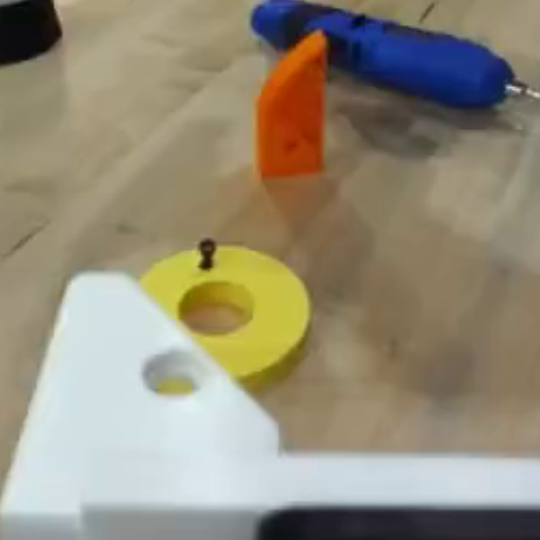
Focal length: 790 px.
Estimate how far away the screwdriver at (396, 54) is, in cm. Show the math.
Physical span ≈ 4.5 cm
Opposite edges: (387, 88), (405, 26)
Apparent span = √((405 − 387)² + (88 − 26)²) = 65 px
Distance = focal length × physical span ÷ apparent span = 790 × 4.5 ÷ 65 = 54.7 cm
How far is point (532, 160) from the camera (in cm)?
50.4
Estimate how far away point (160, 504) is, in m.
0.098
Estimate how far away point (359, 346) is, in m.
0.378
